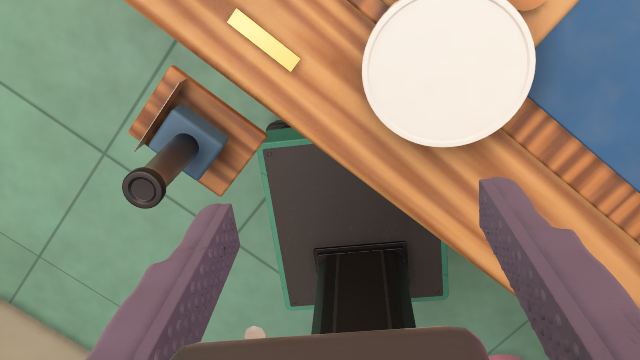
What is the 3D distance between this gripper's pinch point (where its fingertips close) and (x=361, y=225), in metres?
0.969

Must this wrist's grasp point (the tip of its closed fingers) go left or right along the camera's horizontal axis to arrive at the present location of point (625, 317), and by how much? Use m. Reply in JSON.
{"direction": "right", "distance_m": 0.045}

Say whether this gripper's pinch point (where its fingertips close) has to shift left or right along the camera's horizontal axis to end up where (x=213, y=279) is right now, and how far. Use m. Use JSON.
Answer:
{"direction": "left", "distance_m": 0.042}

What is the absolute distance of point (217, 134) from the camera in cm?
49.8

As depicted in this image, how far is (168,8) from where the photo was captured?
0.496 m

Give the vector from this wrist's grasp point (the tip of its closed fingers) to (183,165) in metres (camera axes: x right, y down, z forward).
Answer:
(-0.134, -0.024, 0.280)

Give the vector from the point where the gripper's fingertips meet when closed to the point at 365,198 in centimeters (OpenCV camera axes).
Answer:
(8.9, 2.9, 93.6)

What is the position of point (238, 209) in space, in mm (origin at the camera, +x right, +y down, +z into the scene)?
(-229, 83, 1404)

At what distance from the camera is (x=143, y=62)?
1.264 metres

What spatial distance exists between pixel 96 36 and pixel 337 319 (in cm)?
91.1

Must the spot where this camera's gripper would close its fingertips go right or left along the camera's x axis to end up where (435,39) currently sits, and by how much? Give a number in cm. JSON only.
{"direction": "right", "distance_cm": 9.1}

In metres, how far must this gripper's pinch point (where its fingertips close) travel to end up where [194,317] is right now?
0.065

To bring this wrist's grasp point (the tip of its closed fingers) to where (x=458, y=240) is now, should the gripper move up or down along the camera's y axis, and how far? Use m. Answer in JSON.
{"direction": "down", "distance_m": 0.058}

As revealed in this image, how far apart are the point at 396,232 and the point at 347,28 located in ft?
2.318

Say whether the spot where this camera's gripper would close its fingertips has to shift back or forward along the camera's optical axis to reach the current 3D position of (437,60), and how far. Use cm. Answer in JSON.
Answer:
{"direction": "forward", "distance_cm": 28.8}

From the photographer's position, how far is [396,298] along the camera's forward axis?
37.71 inches

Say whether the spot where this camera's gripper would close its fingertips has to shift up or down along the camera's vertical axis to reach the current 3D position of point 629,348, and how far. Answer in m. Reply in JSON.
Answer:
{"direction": "down", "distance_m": 0.017}

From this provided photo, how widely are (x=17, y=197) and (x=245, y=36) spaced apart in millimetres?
1240

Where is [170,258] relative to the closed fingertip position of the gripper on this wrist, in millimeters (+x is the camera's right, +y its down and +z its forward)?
(-52, 10, -32)

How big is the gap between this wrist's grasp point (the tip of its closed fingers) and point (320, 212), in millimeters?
957
